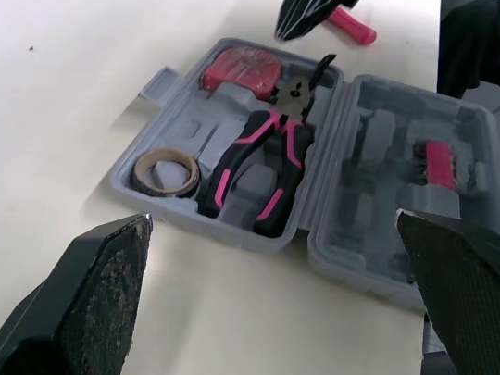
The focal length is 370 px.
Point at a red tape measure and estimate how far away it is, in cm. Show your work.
Location: (243, 68)
Edge pixels: (207, 66), (280, 77)
Size in pixels = sqrt((280 - 207)^2 + (77 - 66)^2) = 74 px
Actual size: about 6.2 cm
Depth = focal length * actual size / size in pixels = 370 * 6.2 / 74 = 31.0 cm
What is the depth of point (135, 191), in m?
0.234
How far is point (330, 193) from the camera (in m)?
0.232
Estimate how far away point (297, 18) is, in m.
0.241
